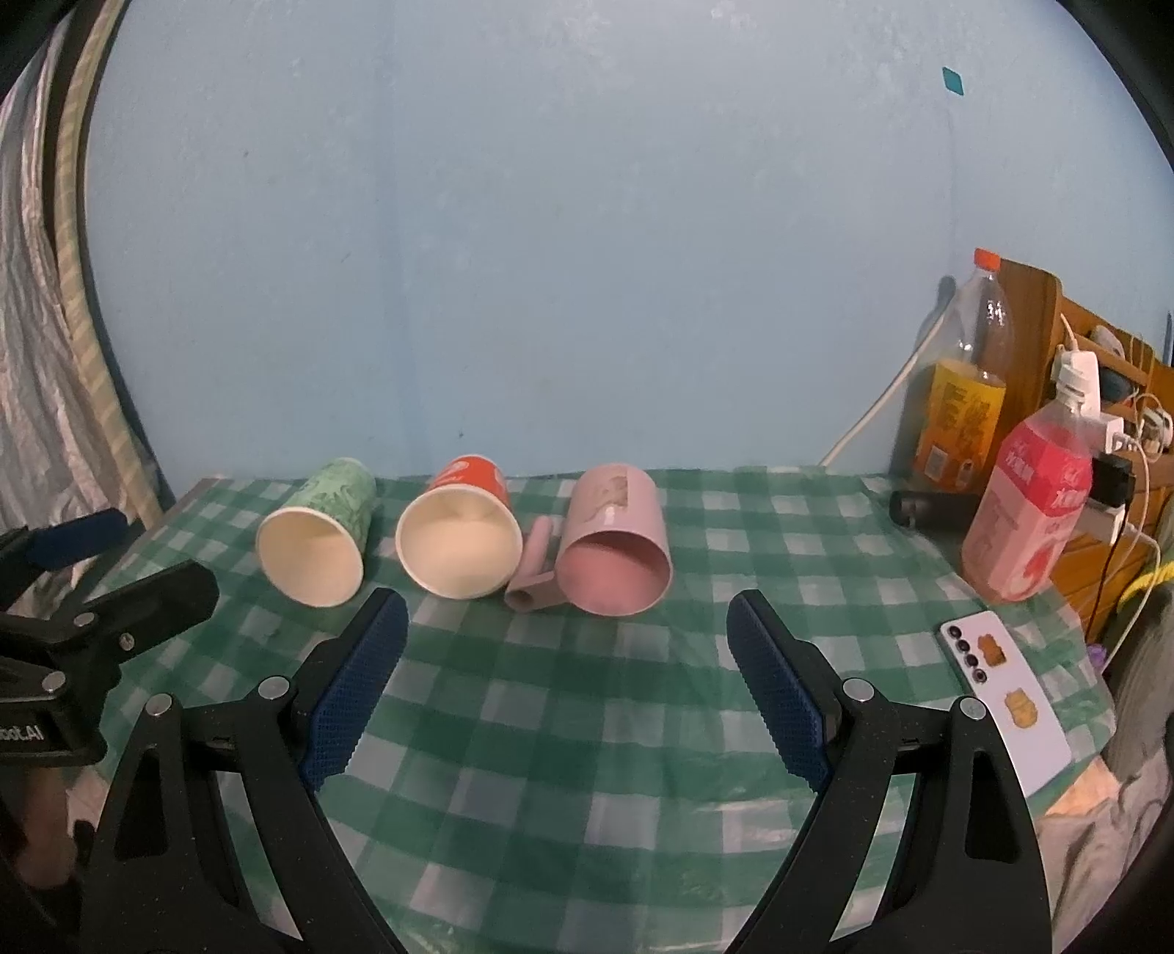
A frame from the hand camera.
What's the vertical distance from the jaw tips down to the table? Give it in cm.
13.7 centimeters
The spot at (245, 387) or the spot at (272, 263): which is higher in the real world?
the spot at (272, 263)
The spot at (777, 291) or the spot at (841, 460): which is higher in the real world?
the spot at (777, 291)
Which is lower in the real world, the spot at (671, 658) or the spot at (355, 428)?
the spot at (671, 658)
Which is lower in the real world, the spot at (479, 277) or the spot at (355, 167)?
the spot at (479, 277)
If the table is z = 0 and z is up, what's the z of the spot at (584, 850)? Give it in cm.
0.0 centimeters
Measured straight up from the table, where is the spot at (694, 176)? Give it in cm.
28.9 centimeters
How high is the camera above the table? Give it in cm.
23.5 centimeters
